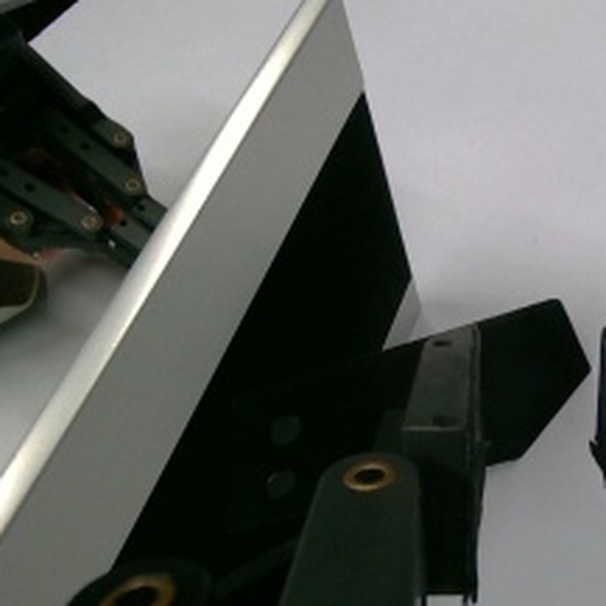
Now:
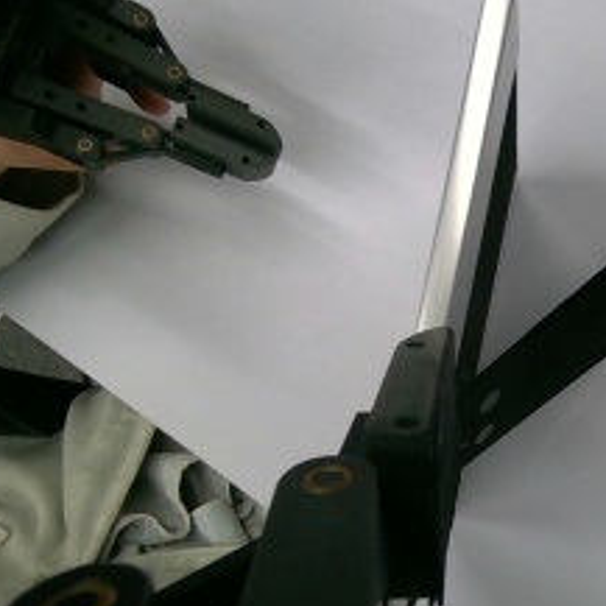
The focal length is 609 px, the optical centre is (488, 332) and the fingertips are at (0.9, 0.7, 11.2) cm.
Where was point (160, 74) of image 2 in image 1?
[119, 183]
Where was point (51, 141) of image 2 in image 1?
out of view
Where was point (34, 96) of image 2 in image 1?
out of view
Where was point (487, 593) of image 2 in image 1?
out of view
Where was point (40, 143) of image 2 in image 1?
out of view
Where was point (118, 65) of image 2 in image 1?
[86, 172]
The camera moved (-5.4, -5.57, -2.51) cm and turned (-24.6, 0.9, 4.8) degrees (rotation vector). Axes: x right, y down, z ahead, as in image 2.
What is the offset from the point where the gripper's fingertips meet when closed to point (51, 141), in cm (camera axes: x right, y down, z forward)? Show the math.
In image 1: out of view, so can't triangulate
Depth ≈ 24.0 cm
Right of the camera ≈ -17.4 cm
Down from the camera ≈ -7.6 cm
Offset = (right, down, depth) - fingertips = (-17.4, -7.6, 24.0) - (0.9, 0.7, 11.2) = (-18.3, -8.3, 12.8) cm
If I closed now, would that point be between the fingertips? no
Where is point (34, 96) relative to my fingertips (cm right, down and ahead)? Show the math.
In image 1: out of view, so can't triangulate
Depth ≈ 23.2 cm
Right of the camera ≈ -17.5 cm
Down from the camera ≈ -9.1 cm
Offset = (right, down, depth) - fingertips = (-17.5, -9.1, 23.2) - (0.9, 0.7, 11.2) = (-18.4, -9.8, 12.0) cm
If I closed now, would that point be between the fingertips? no
